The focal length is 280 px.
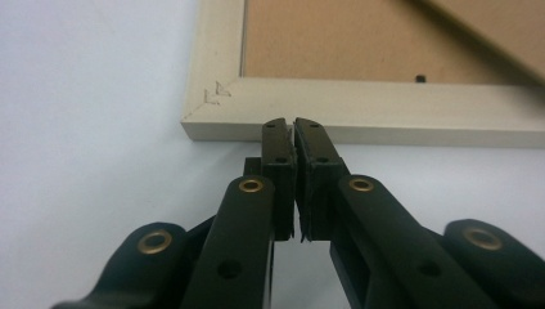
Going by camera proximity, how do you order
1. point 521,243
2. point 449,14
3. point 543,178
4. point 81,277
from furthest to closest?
point 449,14 > point 543,178 > point 81,277 > point 521,243

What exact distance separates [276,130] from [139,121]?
0.075 m

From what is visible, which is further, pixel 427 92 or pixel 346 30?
pixel 346 30

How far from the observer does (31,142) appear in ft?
0.423

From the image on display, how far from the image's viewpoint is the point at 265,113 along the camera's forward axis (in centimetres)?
12.0

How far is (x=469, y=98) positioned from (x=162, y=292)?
0.511ft

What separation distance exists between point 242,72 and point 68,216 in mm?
100

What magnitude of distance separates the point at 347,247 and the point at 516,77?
15.3 cm

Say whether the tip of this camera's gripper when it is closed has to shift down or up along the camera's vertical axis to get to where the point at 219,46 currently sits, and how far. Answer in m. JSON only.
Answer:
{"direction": "up", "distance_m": 0.049}

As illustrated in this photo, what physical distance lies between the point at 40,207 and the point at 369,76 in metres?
0.167

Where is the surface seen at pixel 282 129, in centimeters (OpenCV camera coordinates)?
(0.3, -0.9, 10.2)

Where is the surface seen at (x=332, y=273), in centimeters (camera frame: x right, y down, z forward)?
(2.4, 4.8, 11.3)

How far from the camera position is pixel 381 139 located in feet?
0.435

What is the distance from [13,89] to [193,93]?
9.4cm

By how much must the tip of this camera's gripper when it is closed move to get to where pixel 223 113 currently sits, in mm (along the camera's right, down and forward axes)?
(-27, -14, 17)

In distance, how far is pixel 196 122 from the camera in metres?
0.122

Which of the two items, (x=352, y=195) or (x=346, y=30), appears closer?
(x=352, y=195)

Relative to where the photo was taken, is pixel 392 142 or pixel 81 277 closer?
pixel 81 277

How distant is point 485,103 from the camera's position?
0.448ft

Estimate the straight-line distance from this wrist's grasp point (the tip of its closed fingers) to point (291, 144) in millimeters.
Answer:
14

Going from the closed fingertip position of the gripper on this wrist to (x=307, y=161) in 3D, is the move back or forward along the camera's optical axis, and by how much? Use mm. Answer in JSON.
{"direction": "back", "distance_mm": 25}

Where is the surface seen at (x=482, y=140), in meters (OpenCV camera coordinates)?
(0.101, -0.007, 0.134)

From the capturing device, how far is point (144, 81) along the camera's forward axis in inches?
5.64

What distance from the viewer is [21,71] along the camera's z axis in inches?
5.62

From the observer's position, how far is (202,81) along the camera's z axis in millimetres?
131

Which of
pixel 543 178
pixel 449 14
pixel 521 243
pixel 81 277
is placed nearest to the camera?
pixel 521 243

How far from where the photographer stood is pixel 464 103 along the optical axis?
0.136 meters
